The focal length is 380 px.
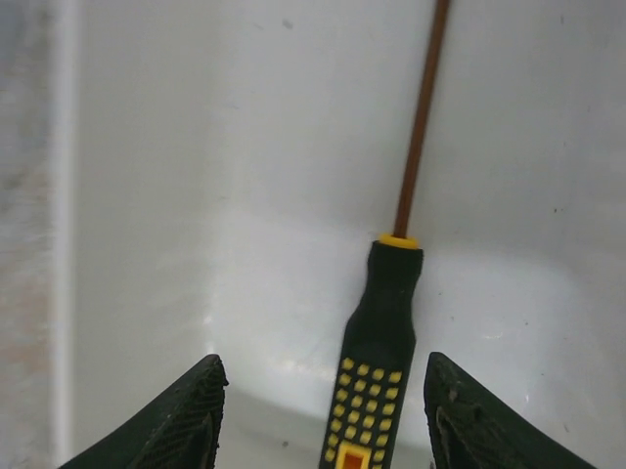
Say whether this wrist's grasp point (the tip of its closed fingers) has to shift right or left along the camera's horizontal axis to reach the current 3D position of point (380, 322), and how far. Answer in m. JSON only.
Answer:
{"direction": "right", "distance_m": 0.019}

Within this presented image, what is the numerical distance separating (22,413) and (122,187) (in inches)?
7.41

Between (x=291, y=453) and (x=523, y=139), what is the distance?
0.521 ft

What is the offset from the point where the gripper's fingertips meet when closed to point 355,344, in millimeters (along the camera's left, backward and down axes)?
(-11, -33, 2)

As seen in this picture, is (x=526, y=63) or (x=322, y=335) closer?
(x=526, y=63)

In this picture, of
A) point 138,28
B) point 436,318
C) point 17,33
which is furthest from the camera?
point 17,33

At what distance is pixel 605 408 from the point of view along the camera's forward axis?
0.13 metres

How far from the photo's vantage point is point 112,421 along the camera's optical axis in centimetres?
13.8

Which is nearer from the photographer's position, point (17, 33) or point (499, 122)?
point (499, 122)

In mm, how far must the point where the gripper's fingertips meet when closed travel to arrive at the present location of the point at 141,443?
48

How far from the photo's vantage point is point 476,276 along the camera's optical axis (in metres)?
0.14

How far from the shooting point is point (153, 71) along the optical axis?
0.13 meters

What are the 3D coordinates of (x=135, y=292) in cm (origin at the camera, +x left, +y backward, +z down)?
(6.7, -14.2, 2.1)

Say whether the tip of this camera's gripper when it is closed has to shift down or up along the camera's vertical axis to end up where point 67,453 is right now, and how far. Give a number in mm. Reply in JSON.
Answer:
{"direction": "down", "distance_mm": 35}

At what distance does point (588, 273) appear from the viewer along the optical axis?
0.13 meters

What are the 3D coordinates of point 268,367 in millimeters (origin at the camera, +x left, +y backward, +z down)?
(21, -168, 59)

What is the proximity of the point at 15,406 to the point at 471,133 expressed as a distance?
0.28 meters

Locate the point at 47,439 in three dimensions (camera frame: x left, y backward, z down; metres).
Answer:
(0.156, -0.219, 0.118)

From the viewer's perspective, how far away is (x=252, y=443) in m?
0.18

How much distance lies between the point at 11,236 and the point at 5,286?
1.18 inches

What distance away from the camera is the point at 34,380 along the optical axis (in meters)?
0.22

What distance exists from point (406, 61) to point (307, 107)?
0.04 metres

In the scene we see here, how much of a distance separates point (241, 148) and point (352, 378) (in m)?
0.10

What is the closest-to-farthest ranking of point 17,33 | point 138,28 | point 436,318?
point 138,28
point 436,318
point 17,33

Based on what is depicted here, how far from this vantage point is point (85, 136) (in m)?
0.11

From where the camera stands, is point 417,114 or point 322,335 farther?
point 322,335

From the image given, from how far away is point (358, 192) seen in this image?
14.7cm
